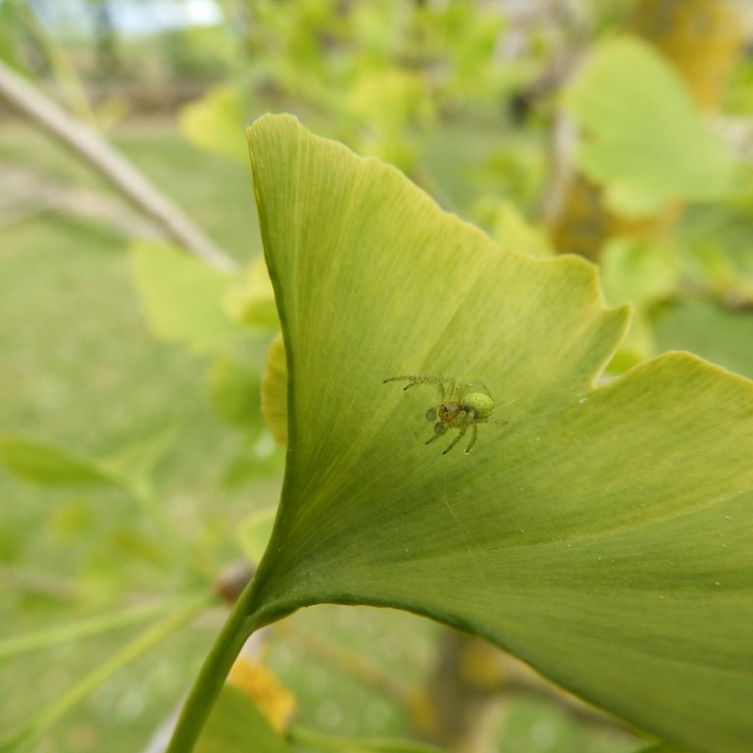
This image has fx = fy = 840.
(1) Please report the distance between the lens and the green ginkgo leaf at (644,130).
Solution: 0.22 metres
(2) Before I do anything, I need to know how wide the green ginkgo leaf at (644,130) is.
Solution: 0.04 metres
